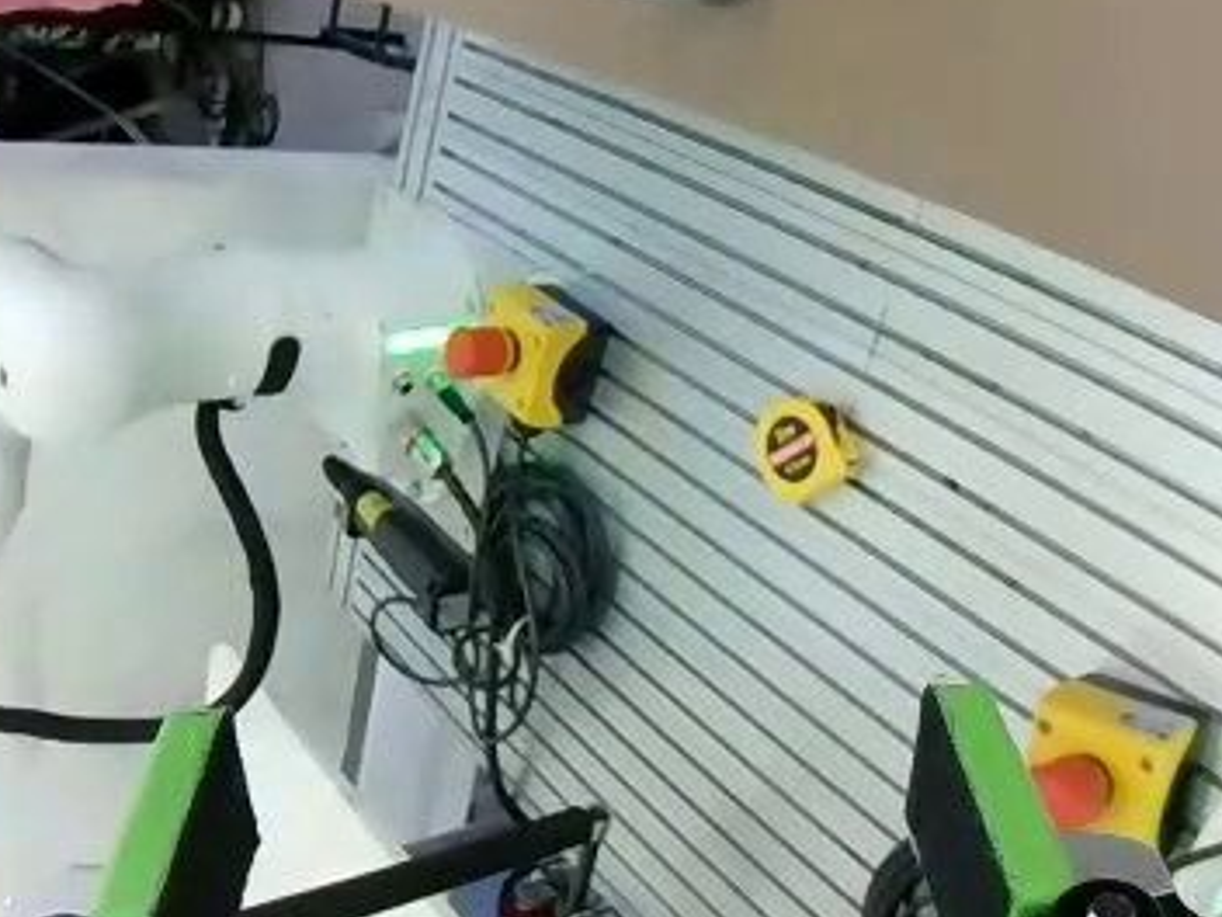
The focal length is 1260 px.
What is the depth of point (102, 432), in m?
0.79
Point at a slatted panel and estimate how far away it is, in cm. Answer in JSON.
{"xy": [1015, 547], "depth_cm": 63.2}
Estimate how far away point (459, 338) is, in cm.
85.5
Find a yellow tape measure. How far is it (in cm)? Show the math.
Location: (807, 442)
Edges: (782, 399), (829, 492)
Size in the image = √((829 - 782)² + (492 - 399)²) = 104 px
Physical size ≈ 6.1 cm
Depth = focal length · physical size / size in the image = 1260 · 6.1 / 104 = 73.9 cm
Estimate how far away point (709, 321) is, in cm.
80.6
